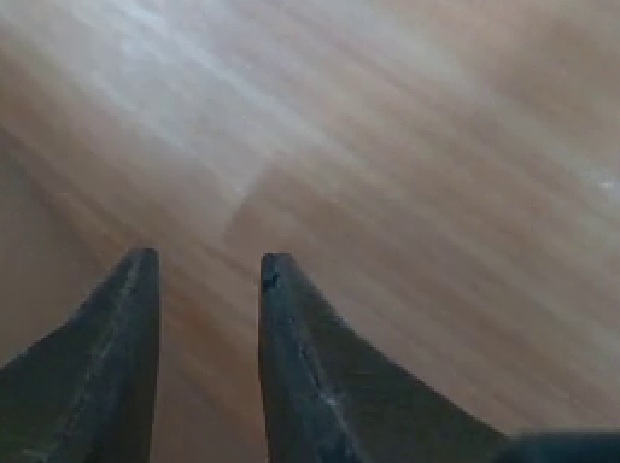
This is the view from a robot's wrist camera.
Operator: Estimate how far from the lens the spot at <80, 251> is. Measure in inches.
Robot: The camera is 7.0 in from the spot at <80, 251>.
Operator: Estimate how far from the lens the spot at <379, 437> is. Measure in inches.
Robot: The camera is 3.1 in from the spot at <379, 437>.
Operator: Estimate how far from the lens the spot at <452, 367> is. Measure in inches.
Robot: The camera is 6.8 in from the spot at <452, 367>.
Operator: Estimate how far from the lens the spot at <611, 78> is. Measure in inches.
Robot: The camera is 6.0 in from the spot at <611, 78>.
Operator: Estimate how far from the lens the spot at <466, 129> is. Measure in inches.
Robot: The camera is 6.3 in from the spot at <466, 129>.
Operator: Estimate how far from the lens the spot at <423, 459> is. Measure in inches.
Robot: The camera is 2.9 in from the spot at <423, 459>.
